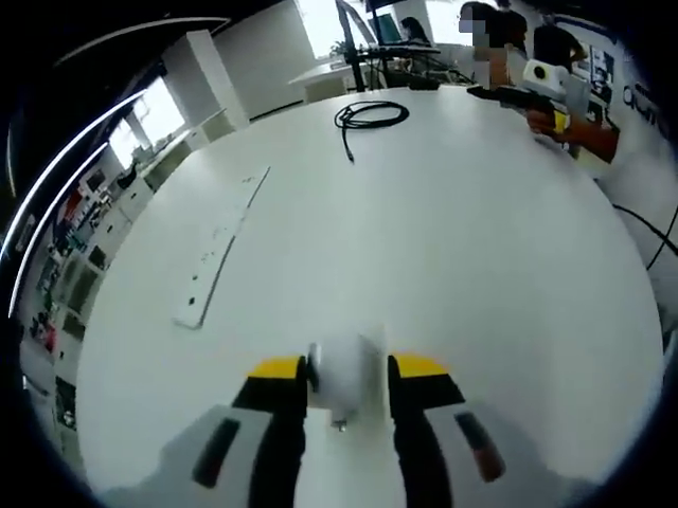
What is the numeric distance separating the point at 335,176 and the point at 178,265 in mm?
271

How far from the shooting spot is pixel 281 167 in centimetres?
35.4

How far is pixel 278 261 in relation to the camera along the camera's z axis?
22.3 cm

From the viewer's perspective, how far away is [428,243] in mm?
192

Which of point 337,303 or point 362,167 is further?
point 362,167

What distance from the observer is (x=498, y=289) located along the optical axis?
14.7 centimetres

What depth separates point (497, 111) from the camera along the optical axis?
1.148ft

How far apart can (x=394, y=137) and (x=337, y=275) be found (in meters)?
0.268

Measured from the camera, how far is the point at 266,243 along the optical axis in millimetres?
243

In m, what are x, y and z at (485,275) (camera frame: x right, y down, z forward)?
(0.118, 0.019, 0.158)

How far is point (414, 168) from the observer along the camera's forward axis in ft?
0.863

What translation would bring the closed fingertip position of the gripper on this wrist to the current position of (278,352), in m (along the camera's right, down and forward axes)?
(-0.051, 0.031, 0.039)

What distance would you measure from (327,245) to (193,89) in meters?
4.711

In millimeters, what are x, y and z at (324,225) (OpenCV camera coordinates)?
(-21, -29, 237)

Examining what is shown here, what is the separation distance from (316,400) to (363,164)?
28.5cm

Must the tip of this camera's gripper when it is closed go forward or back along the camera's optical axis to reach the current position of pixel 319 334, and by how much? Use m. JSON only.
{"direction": "forward", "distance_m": 0.042}

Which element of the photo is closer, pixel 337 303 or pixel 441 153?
pixel 337 303

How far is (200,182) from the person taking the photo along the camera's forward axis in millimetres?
451

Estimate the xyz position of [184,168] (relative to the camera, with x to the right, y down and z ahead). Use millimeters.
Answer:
(-586, -310, 625)

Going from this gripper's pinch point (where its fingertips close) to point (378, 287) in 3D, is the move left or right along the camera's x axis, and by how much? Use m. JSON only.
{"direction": "right", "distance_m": 0.031}

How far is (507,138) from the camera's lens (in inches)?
10.76

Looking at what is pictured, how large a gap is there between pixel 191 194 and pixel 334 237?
42.3cm

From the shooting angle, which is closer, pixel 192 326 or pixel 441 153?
pixel 192 326

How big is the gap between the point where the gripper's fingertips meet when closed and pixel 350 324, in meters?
0.042

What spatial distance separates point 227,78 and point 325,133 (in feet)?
15.161

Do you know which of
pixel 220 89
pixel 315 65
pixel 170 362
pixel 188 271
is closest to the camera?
pixel 170 362

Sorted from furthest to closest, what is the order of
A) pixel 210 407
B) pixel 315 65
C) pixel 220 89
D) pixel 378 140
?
pixel 315 65
pixel 220 89
pixel 378 140
pixel 210 407
